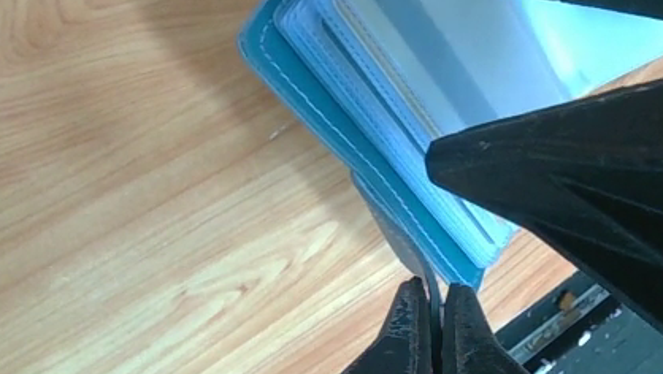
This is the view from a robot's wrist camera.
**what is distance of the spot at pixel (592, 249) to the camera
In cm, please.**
That's 14.5 cm.

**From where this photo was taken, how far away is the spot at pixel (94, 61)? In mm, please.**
Maybe 180 mm.

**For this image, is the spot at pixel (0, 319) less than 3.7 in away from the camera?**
No

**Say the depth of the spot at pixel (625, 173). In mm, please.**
I'd estimate 120 mm.

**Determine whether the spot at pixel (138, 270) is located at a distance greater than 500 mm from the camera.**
No

